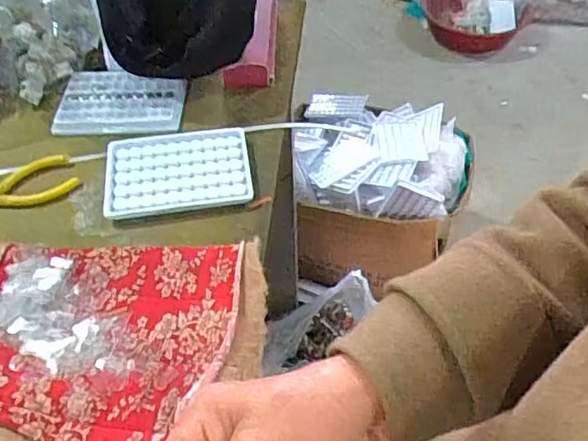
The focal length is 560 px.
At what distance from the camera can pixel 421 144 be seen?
1.059 metres

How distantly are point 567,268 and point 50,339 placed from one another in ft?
1.114

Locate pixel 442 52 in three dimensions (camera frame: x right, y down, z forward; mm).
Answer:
(506, -575, 1906)

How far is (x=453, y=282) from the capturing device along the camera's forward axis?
0.933 feet

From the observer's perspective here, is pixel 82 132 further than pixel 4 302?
Yes

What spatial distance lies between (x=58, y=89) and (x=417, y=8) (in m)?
1.666

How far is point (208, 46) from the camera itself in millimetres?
563

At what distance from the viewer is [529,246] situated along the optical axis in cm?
30.4

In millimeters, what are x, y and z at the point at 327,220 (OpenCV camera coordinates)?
(64, 1, 1058)

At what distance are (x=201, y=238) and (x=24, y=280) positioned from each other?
141 mm

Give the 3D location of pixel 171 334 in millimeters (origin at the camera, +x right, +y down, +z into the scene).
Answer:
(-88, 81, 398)

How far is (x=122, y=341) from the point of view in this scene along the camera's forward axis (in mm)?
394

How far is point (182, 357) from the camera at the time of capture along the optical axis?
0.385 m

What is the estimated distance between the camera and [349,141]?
1092mm

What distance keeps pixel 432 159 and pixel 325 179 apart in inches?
8.01

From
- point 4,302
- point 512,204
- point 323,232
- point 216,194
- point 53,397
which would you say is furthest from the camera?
point 512,204

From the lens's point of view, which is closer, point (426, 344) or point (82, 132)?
point (426, 344)

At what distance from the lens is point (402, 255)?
105.5 cm

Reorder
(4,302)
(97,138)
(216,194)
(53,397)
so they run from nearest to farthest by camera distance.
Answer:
(53,397), (4,302), (216,194), (97,138)

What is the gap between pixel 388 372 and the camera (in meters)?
0.258

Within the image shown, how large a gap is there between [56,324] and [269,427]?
229 mm

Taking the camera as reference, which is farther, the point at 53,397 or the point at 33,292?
the point at 33,292

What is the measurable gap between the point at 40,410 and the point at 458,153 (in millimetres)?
868
